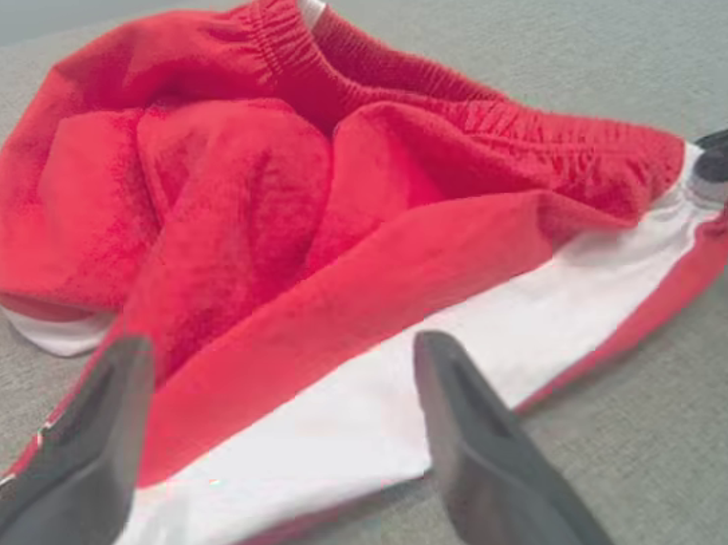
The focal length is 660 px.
[request] what's the real distance the spot at pixel 378,264 to the spot at pixel 386,176
(in cm)
[reply] 3.6 centimeters
[request] Looking at this photo, what's the depth of the spot at pixel 237,35, in cm?
[reply] 20.8 centimeters
[request] What depth does the camera see the spot at pixel 378,264 at, in cm?
[reply] 18.7 centimeters
[request] Checking: how far is the spot at pixel 386,176 from my camera right now, in cm?
[reply] 21.0 centimeters
[request] At what distance from the camera does the spot at pixel 575,55 appear, in cm?
[reply] 36.3 centimeters
[request] How far does the spot at pixel 575,55 sit from the spot at pixel 506,192, in cm?
[reply] 18.5 centimeters
[request] Where along the depth axis is the spot at pixel 692,208, counting from the camera, in cm?
[reply] 23.4 centimeters
